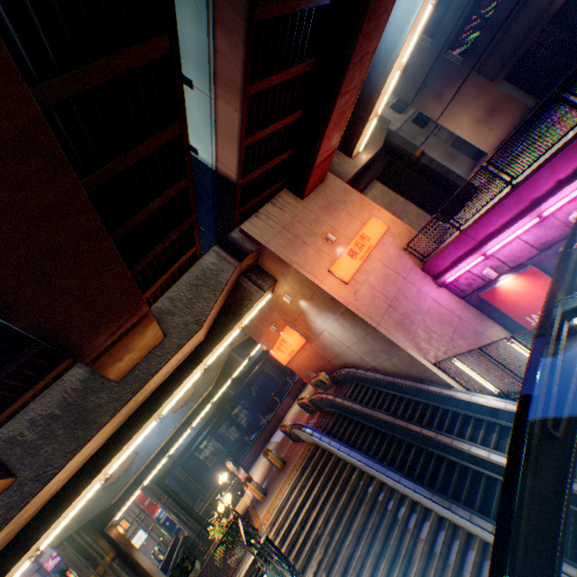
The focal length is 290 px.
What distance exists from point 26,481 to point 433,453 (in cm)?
1336

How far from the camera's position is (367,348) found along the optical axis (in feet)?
45.3

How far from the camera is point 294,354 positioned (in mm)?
19828

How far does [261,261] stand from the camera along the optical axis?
1416 cm

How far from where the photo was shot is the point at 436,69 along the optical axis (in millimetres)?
24953

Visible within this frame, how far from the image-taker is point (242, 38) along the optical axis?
7.23m

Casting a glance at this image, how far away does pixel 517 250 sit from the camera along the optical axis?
10812 mm

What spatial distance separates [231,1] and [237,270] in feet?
28.6

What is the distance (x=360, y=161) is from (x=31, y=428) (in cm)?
1930

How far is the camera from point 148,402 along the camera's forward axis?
35.7 feet

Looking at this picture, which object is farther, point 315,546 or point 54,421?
point 315,546

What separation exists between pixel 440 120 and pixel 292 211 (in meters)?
22.7

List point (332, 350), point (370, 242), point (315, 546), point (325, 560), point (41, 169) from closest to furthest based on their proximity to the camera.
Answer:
point (41, 169), point (325, 560), point (315, 546), point (370, 242), point (332, 350)

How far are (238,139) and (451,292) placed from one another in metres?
11.7

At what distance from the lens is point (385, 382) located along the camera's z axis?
45.9ft

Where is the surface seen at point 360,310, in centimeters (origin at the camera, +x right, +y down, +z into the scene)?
(310, 96, 1248)

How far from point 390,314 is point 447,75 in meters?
24.6

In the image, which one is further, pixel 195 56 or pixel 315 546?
pixel 315 546

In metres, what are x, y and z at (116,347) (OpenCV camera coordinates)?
(-4.96, 1.71, 8.34)

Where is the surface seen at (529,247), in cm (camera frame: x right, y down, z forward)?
(878, -149, 1051)

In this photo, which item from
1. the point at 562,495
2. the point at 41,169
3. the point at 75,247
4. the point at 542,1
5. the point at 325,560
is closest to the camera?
the point at 562,495

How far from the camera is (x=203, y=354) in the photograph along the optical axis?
1206 centimetres

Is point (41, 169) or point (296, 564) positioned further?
point (296, 564)
